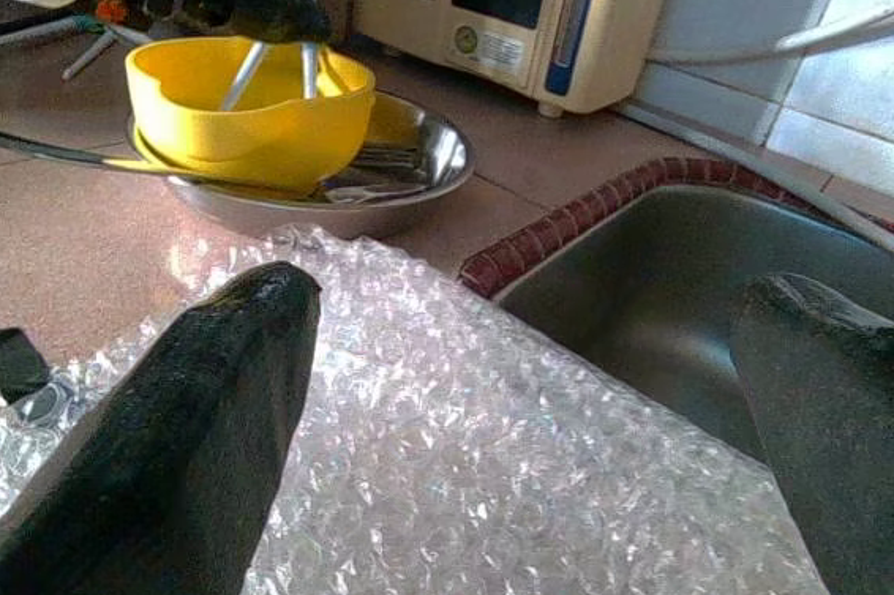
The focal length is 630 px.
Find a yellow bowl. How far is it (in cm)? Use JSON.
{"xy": [280, 139], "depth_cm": 24.9}
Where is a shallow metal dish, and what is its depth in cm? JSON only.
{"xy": [398, 123], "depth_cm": 35.6}
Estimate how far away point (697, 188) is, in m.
0.451
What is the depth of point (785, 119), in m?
0.502
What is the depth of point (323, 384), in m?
0.173
